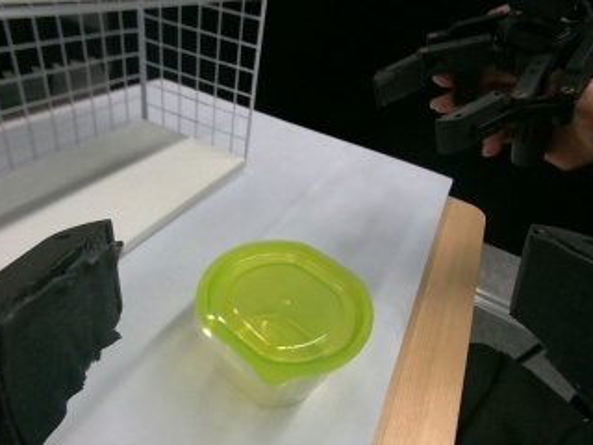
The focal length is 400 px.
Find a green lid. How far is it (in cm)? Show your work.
Location: (284, 308)
Opposite edges: (223, 255), (347, 358)
Apparent size = sqrt((347 - 223)^2 + (358 - 255)^2) = 161 px
Real size: about 9.9 cm
Depth = focal length * real size / apparent size = 400 * 9.9 / 161 = 24.6 cm
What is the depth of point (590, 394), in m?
0.072
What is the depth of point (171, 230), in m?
0.371
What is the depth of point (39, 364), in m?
0.063
